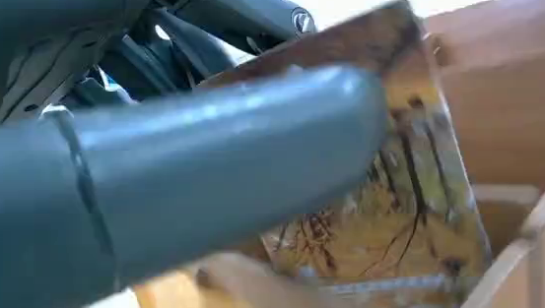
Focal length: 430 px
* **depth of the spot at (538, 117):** 14 cm.
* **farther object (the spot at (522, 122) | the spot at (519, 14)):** The spot at (519, 14).
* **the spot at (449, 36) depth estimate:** 21 cm.
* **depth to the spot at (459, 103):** 17 cm.
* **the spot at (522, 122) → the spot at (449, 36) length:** 8 cm.
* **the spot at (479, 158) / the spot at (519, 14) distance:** 7 cm.
